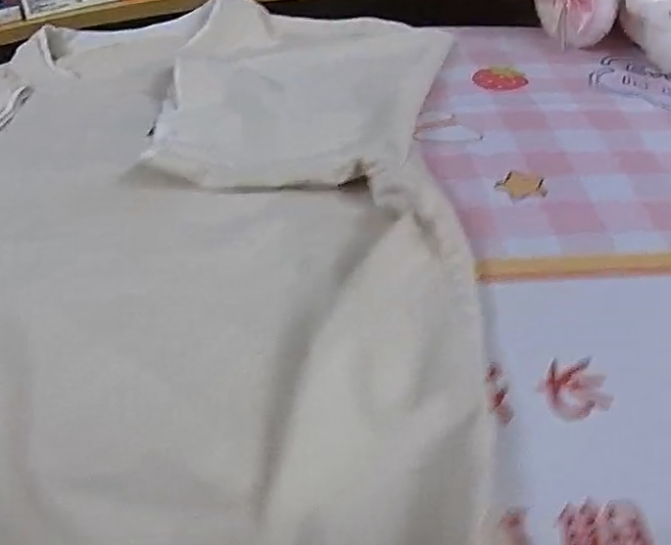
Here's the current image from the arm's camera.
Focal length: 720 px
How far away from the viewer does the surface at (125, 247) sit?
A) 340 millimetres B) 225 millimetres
A) 340 millimetres
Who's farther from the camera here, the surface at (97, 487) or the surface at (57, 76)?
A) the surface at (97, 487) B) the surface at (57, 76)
B) the surface at (57, 76)
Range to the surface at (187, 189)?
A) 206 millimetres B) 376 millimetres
B) 376 millimetres
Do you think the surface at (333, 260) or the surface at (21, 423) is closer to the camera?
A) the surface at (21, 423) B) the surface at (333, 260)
A) the surface at (21, 423)
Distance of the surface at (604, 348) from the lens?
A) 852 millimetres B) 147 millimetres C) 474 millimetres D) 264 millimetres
D) 264 millimetres
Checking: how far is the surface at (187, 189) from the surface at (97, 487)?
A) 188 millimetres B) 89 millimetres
A) 188 millimetres
